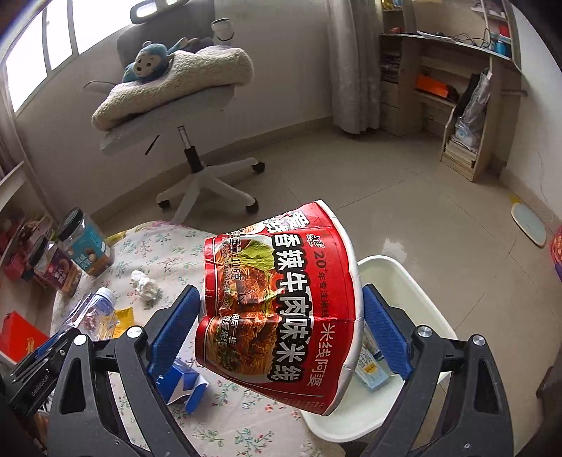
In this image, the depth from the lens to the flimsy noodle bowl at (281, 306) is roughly 0.10 meters.
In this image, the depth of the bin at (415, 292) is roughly 0.27 meters.
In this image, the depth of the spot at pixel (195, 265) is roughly 0.37 meters.
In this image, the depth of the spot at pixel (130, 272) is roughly 0.38 meters.
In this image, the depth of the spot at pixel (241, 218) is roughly 0.85 meters.
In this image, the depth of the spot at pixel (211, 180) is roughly 0.86 meters.
